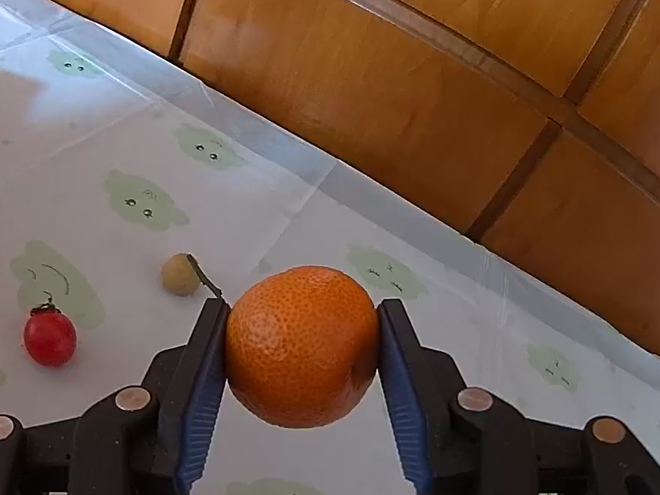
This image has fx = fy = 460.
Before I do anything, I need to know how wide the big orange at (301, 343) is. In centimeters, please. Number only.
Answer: 3.5
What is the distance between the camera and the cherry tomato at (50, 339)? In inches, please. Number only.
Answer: 7.6
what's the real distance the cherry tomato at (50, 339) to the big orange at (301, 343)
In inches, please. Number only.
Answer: 6.3
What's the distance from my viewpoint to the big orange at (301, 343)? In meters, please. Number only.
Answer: 0.096
